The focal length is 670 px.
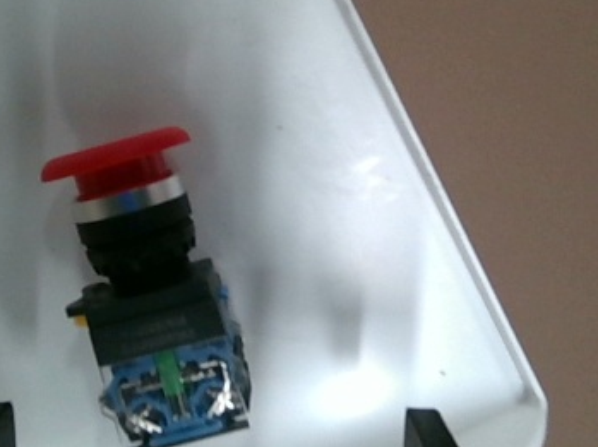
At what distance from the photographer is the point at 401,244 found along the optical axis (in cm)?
20.7

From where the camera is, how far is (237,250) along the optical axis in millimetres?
202

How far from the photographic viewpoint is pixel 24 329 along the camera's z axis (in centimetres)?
19.9

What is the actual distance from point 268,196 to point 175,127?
1.36 inches

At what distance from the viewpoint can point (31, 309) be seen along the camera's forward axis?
0.198m

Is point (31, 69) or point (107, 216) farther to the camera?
point (31, 69)

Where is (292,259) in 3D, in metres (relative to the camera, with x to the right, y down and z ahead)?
(-0.002, 0.011, 0.204)

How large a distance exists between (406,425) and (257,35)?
117 mm

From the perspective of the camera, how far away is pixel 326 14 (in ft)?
0.652

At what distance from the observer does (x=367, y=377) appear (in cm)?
20.9

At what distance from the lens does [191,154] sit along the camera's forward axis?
0.649 feet

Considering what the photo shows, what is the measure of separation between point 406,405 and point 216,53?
0.122 metres

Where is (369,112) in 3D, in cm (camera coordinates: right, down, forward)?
(2.1, -3.4, 20.4)

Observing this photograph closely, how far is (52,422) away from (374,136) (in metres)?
0.132

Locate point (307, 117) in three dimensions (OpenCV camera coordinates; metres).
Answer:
(0.002, -0.032, 0.201)

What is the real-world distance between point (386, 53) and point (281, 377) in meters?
0.173

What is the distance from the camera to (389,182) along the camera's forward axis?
205 millimetres

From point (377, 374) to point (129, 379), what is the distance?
78 millimetres

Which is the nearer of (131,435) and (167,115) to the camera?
(131,435)

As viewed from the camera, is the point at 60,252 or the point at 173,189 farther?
the point at 60,252

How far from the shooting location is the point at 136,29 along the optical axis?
192mm
